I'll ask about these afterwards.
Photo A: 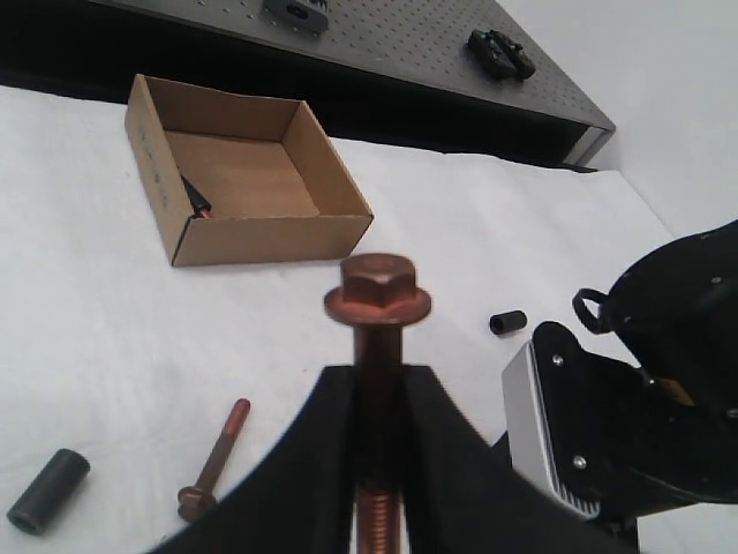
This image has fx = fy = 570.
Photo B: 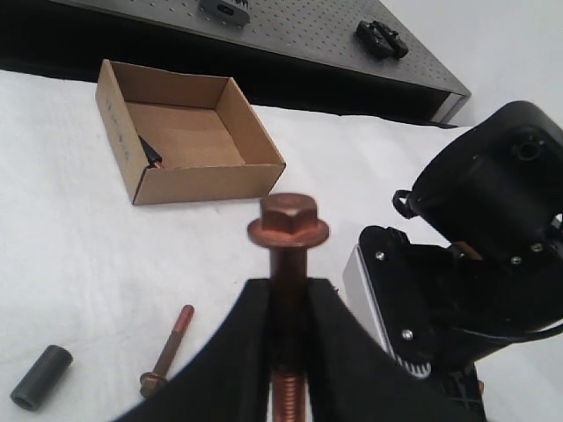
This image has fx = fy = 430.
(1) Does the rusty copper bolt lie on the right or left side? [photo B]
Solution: left
